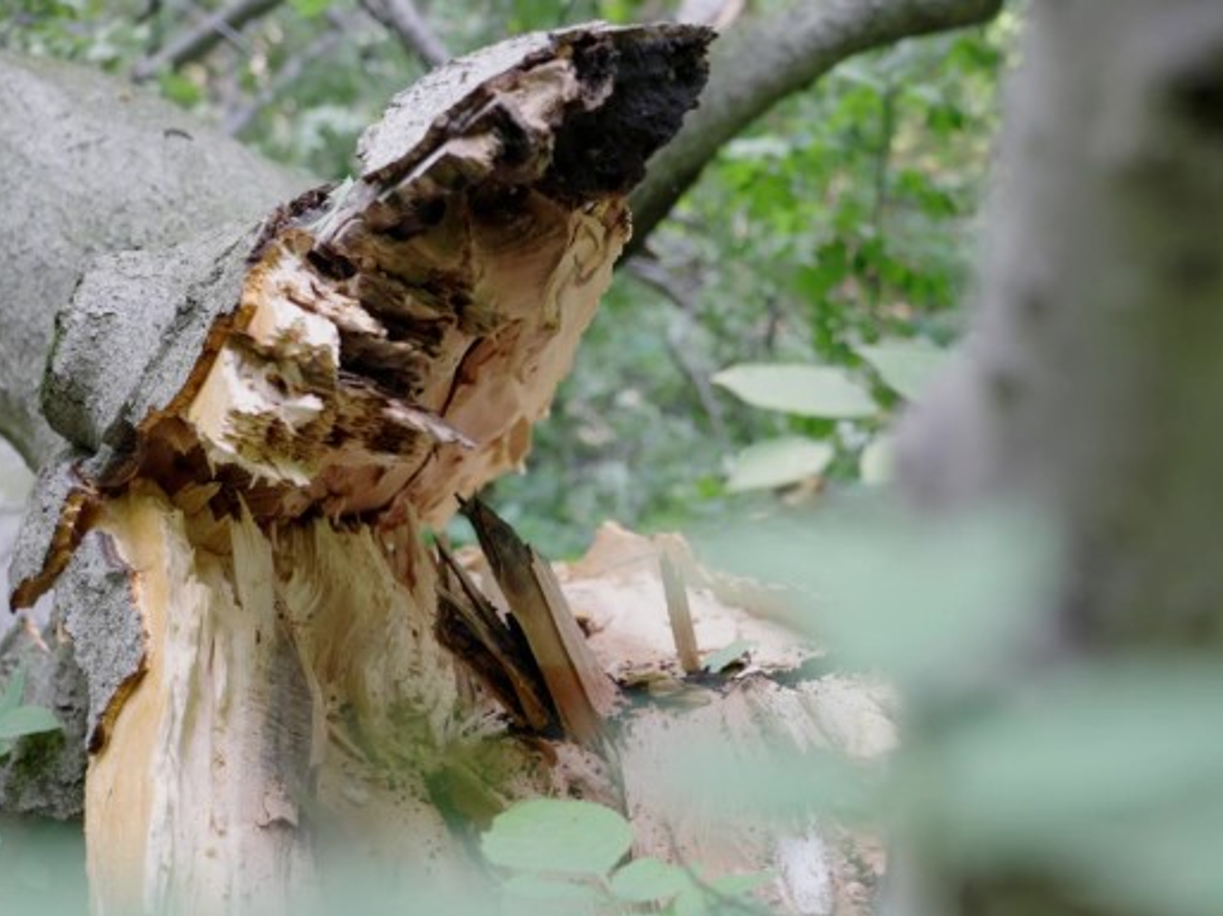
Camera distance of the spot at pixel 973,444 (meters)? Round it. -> approx. 0.8 meters
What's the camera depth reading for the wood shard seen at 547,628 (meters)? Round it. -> approx. 1.6 meters
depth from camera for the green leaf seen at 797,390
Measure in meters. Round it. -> approx. 1.1 meters
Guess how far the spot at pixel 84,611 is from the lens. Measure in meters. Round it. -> approx. 1.5 meters
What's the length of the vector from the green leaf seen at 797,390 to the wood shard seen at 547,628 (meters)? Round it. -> approx. 0.6 meters
